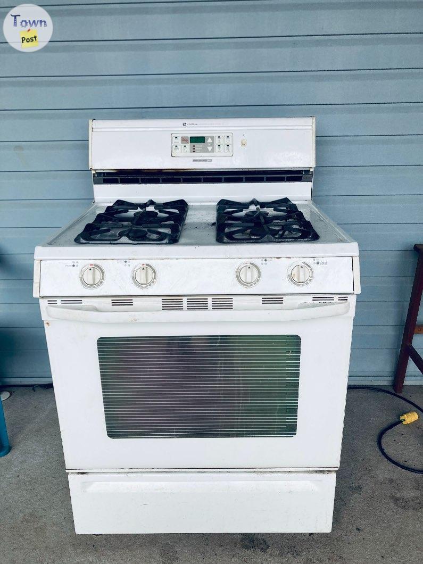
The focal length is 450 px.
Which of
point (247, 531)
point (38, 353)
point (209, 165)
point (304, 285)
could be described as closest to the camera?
point (304, 285)

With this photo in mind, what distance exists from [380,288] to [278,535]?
1.35 meters

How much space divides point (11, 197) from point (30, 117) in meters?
0.41

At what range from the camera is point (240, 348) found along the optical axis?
1.36m

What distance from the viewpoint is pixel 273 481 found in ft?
4.92

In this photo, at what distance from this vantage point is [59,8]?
6.72 feet

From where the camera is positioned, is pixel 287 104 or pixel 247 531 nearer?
pixel 247 531

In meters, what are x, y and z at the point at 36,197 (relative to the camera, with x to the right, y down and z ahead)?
(-0.90, -0.43, 2.31)

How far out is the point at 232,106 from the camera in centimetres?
216

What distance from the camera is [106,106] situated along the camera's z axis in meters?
2.18

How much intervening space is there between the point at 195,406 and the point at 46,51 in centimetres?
177

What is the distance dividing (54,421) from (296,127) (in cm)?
186

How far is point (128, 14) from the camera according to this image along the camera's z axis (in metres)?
2.04

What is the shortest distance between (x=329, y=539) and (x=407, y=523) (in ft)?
1.04

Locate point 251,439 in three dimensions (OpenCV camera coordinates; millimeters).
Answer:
(130, 506, 1453)

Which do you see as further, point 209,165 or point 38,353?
point 38,353

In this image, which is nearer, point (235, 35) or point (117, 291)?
point (117, 291)

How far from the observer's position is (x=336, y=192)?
2.28 metres

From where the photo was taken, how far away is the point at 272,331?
1339mm

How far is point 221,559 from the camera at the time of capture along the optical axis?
1.59 meters

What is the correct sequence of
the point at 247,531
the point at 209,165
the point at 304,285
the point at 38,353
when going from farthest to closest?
1. the point at 38,353
2. the point at 209,165
3. the point at 247,531
4. the point at 304,285

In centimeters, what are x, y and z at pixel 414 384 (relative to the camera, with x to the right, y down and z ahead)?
(117, 59, 259)

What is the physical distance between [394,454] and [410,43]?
1877 mm
